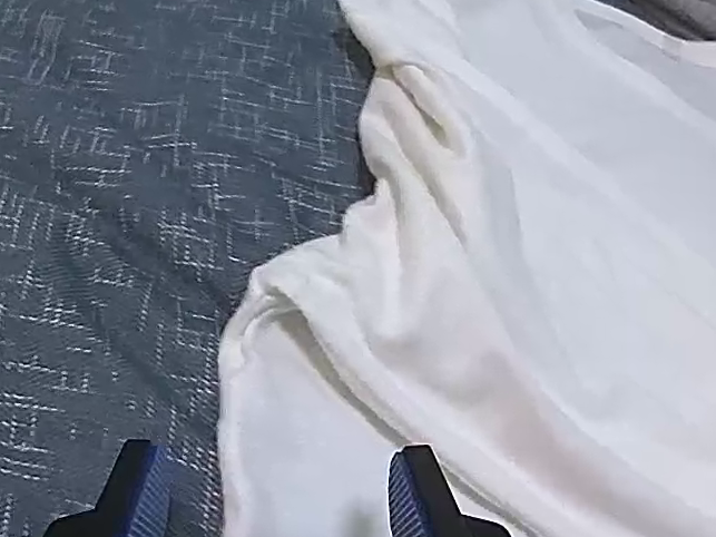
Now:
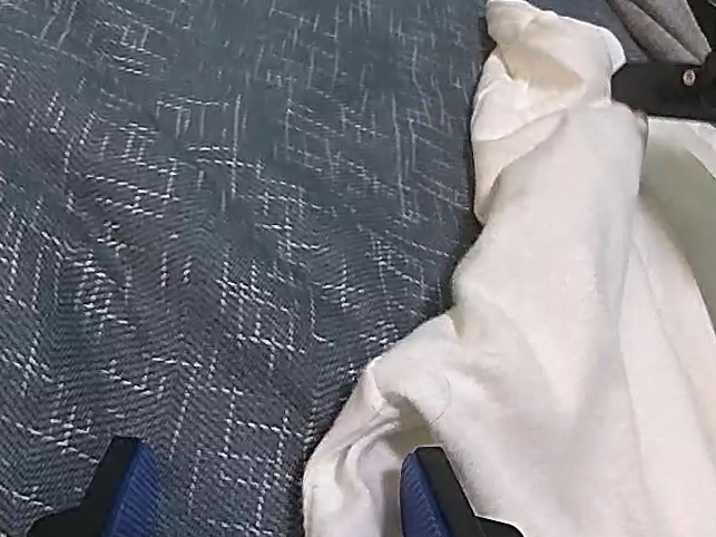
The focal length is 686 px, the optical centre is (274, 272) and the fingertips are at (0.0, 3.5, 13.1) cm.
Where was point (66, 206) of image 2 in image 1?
[55, 191]
